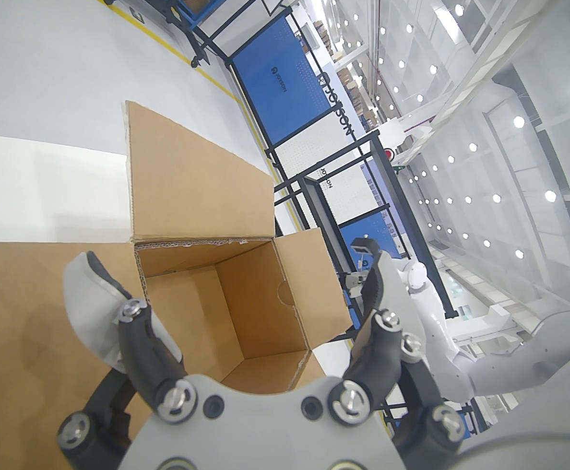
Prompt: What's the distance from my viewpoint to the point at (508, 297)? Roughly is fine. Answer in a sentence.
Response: The camera sees the point at (508, 297) at a depth of 16 feet.

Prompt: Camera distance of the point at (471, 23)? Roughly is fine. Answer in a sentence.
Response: The distance from the camera to the point at (471, 23) is 11 feet.

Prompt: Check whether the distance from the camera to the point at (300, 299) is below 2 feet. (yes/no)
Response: Yes.

